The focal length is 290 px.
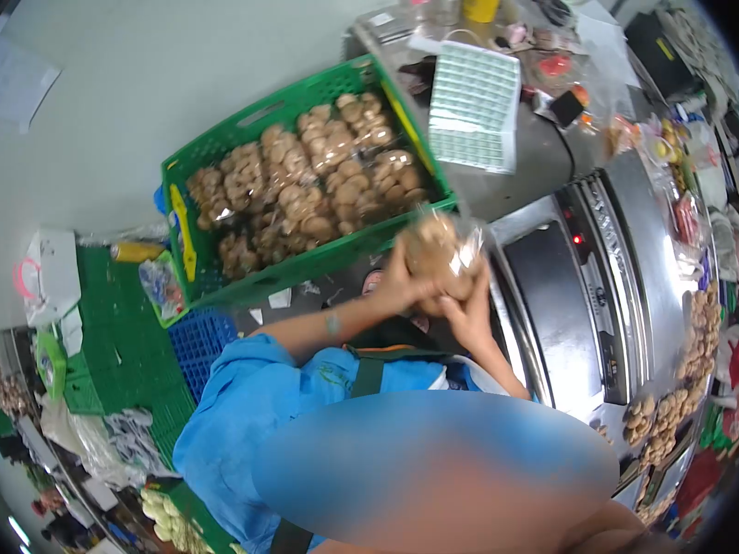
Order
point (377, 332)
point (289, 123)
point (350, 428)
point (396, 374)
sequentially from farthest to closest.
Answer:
point (289, 123) > point (377, 332) > point (396, 374) > point (350, 428)

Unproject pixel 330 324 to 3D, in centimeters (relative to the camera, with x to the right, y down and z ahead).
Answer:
(-5.2, 6.5, 38.1)

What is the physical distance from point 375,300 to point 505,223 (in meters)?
0.287

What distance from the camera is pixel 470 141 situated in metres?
0.544

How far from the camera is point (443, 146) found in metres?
0.536

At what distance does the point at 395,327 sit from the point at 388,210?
0.244 metres

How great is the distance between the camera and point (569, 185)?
400mm

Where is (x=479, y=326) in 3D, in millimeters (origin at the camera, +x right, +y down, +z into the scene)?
(149, 68, 362)

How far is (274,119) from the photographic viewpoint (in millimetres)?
628

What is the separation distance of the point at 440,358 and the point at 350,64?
61.6 centimetres

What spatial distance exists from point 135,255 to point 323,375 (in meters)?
1.507

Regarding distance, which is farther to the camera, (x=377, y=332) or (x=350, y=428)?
(x=377, y=332)

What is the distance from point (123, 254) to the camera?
105.4 centimetres

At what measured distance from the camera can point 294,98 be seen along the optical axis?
0.572m

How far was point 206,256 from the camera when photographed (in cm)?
68.7

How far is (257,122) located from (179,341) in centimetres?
144.5

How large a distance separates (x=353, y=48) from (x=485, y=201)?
0.598m

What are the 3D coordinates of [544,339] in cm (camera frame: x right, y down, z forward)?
(33.7, 12.1, 46.1)

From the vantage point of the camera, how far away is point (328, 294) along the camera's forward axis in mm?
1464

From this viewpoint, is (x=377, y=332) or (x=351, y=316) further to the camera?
(x=377, y=332)

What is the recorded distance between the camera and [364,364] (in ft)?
0.933

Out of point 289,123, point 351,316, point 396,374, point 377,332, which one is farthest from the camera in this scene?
point 289,123

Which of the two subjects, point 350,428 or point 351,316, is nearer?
point 350,428
